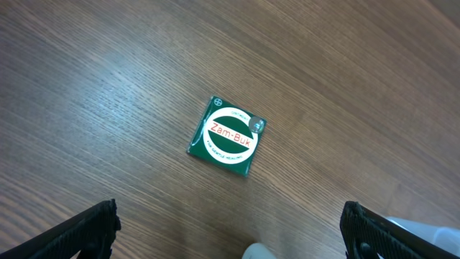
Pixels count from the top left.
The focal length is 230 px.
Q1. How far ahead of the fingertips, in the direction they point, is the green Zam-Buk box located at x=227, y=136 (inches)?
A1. 5.2 inches

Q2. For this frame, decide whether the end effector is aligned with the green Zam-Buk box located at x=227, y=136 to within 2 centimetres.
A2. no

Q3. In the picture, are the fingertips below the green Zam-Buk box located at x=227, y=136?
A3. yes

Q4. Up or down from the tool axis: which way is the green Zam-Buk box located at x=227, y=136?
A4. down

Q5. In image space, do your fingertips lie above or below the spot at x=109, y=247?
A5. above

